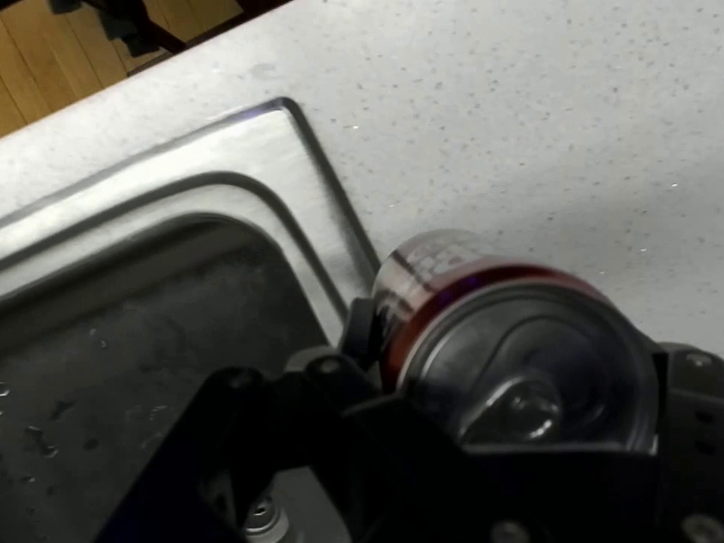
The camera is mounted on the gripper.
Would you say pixel column 173, row 242 sits under 60 centimetres away from the camera?
Answer:
Yes
Tell me whether pixel column 505, row 401 is closer to the camera than pixel column 194, row 243.
Answer:
Yes
which one is more distant pixel column 387, row 36 or pixel column 559, row 298
Tell me briefly.
Answer:
It's pixel column 387, row 36.
Estimate depth: pixel column 13, row 221. Tell me briefly.
Answer:
Roughly 31.5 centimetres from the viewpoint.
Give the 3D distance separating pixel column 173, row 242 and pixel column 559, row 298. Tell me briefly.
Answer:
Approximately 25.2 centimetres.
Say how far pixel column 13, row 221 is from pixel column 194, row 243. Tell me briefly.
Answer:
Straight line: 10.0 centimetres.
